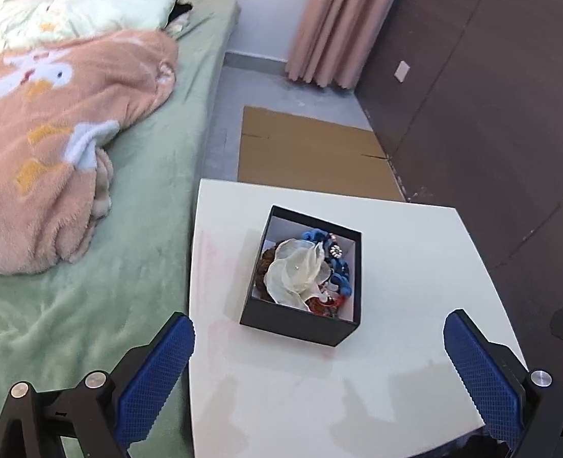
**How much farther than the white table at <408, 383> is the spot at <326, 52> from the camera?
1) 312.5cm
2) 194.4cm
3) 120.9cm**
3

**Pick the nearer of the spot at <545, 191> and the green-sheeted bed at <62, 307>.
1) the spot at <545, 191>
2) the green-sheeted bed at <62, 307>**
2

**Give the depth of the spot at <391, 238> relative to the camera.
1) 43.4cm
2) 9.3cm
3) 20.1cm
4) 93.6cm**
1

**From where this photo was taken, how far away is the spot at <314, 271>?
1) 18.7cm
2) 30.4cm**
2

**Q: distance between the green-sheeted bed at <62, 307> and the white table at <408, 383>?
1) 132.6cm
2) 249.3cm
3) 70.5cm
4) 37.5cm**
4

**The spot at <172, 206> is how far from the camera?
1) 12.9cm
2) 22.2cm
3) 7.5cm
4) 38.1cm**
4

